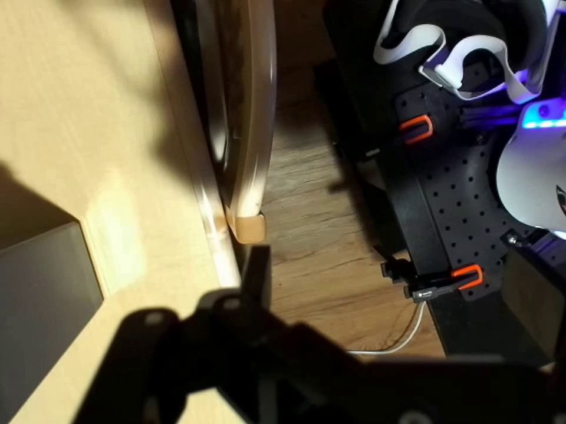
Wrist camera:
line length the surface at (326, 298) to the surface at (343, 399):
145.9 centimetres.
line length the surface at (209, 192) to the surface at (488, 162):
36.9 centimetres.
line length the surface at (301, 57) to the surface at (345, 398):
135.4 centimetres.
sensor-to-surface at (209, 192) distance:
56.4 centimetres.
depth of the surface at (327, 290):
149.2 centimetres.
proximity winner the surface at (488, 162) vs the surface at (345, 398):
The surface at (345, 398).
